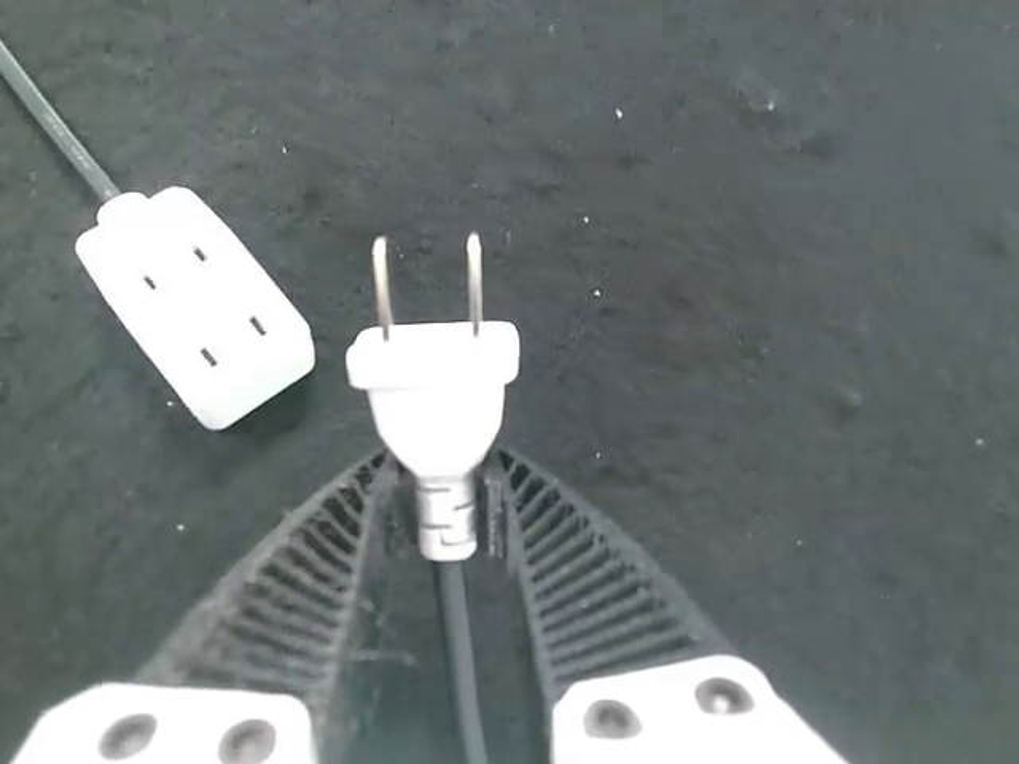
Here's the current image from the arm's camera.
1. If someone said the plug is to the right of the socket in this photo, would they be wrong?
No.
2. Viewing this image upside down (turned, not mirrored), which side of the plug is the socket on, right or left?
Right.
